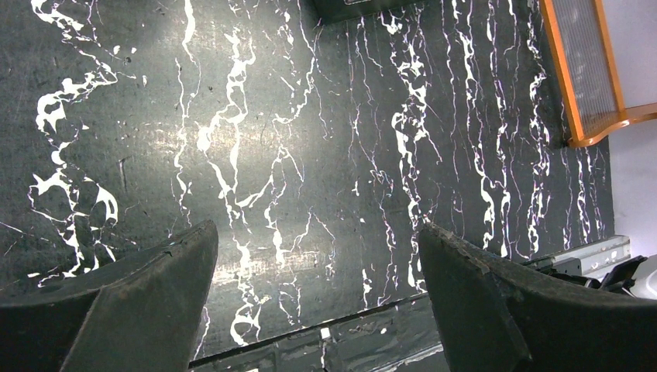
Query: Of pixel (472, 352) and the black marbled table seen at (271, 116), is the latter farther from the camera? Reply YES or NO.
Result: YES
Query: What is the depth value of pixel (393, 213)? Use a full sentence.
Result: The photo places pixel (393, 213) at a depth of 38.2 cm.
Query: Is pixel (583, 282) at less than 66 cm from the camera? Reply YES or NO.
Result: YES
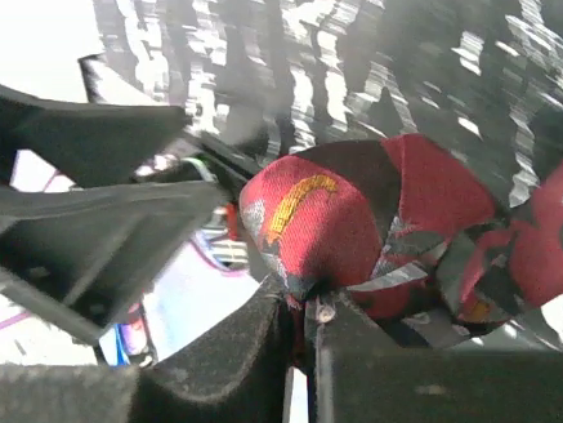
Query: Of the red-and-black patterned fabric necktie seen at (351, 219) and pixel (211, 79), is the latter farther from the camera? Reply YES or NO.
Result: YES
Query: What is the depth value of pixel (43, 22)? Use a full sentence.
Result: The photo places pixel (43, 22) at a depth of 65.3 cm.
Query: Is pixel (190, 146) at less than 40 cm from the camera? Reply YES or NO.
Result: NO
